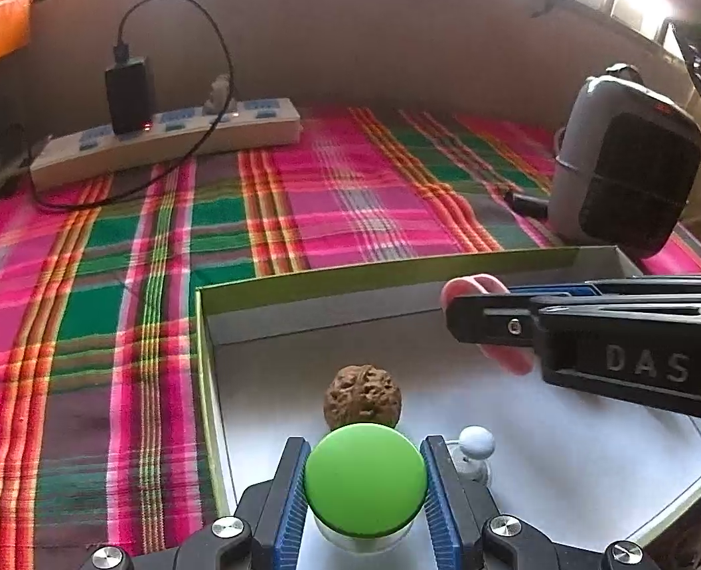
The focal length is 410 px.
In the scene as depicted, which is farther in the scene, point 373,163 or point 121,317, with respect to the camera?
point 373,163

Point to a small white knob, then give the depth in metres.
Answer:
(475, 442), 0.118 metres

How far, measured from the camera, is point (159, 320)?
0.19m

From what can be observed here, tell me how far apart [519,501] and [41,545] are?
18.9cm

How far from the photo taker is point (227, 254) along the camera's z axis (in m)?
0.23

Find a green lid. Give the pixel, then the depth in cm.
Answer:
(365, 479), 9.8 cm

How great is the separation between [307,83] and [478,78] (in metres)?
0.23

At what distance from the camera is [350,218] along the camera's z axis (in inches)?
10.38

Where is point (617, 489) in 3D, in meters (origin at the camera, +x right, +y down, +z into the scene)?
(0.118, 0.086, 0.135)

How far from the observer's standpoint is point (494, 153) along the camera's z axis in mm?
403

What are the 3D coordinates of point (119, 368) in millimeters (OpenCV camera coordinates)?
(-107, 35, 164)

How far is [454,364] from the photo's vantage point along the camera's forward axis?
18.1cm

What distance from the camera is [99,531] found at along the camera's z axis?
0.11 m

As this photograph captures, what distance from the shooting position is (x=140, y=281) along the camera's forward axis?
206 mm

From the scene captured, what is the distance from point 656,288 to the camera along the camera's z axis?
0.390ft

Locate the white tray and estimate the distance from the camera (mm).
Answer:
(563, 471), 142 mm

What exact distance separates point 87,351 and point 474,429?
176 millimetres

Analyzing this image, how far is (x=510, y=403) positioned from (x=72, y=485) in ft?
0.62

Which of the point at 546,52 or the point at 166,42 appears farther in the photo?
the point at 546,52
